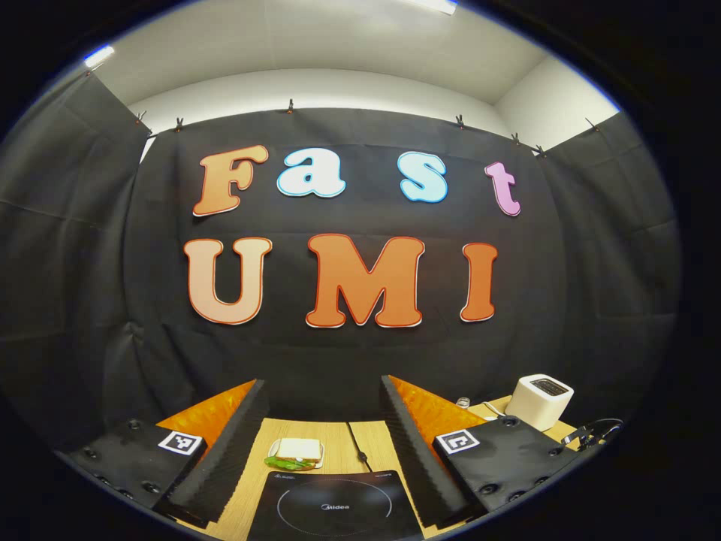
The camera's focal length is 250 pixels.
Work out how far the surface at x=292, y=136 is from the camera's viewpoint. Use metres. approximately 0.802m
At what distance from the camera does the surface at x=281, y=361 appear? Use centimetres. approximately 63.8cm
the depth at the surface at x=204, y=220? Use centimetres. approximately 66.6cm
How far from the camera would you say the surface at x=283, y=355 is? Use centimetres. approximately 64.0cm
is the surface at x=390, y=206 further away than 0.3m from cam yep
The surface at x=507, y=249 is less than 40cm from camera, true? nope
